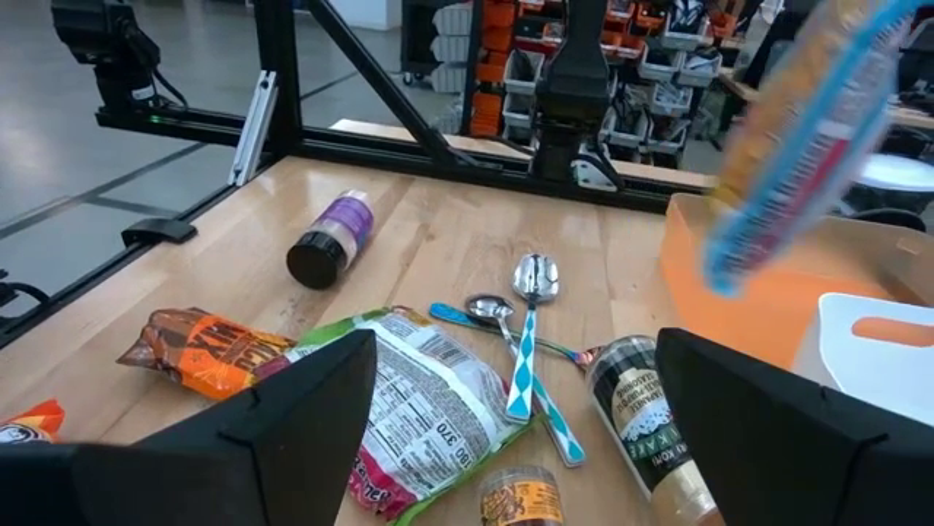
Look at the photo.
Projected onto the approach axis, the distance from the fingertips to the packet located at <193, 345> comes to 6 inches.
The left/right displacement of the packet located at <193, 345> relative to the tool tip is 7 inches to the left.
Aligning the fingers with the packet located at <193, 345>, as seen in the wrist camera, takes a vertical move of 4 inches down.
